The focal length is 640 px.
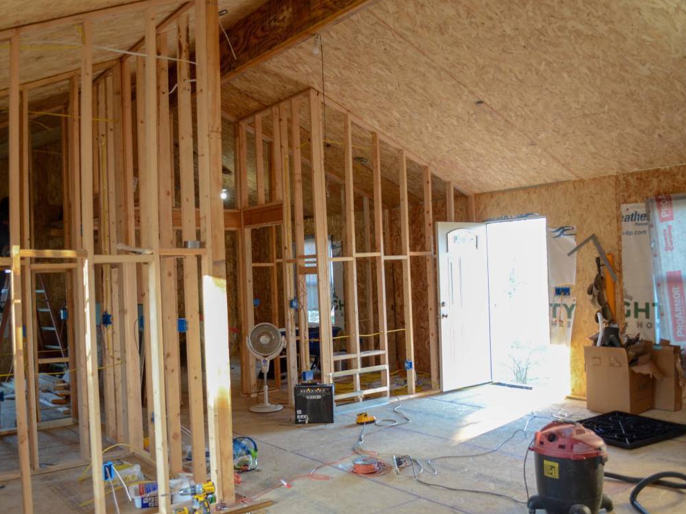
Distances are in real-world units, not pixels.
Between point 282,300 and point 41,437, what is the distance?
20.2 ft

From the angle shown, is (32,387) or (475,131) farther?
(475,131)

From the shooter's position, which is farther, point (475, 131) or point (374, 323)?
point (374, 323)

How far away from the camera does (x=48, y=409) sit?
9.06 meters

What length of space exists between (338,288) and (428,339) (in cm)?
218

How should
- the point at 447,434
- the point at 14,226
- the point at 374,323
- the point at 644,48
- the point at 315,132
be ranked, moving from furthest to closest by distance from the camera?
the point at 374,323 → the point at 315,132 → the point at 447,434 → the point at 644,48 → the point at 14,226

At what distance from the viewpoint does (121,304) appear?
6.58 m

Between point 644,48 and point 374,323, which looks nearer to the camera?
point 644,48

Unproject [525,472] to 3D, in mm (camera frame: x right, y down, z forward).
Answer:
(1498, 1772, 5283)

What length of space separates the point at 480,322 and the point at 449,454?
3623 mm

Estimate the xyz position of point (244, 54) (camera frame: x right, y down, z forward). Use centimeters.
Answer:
(-115, -236, 740)

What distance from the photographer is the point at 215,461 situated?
5.02m

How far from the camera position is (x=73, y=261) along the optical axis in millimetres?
7601

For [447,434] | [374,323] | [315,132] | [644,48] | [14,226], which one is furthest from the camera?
[374,323]

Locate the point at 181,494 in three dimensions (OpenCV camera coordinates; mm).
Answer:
(-1287, 1886, 5065)

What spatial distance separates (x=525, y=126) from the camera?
297 inches

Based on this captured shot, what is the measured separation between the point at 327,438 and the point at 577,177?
4.66 meters

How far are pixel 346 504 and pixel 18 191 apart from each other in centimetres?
335

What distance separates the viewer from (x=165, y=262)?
5.52 metres

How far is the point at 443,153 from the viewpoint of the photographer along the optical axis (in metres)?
8.90

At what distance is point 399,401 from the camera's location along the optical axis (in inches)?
343

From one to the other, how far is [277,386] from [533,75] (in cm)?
577

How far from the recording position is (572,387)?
8.54 metres
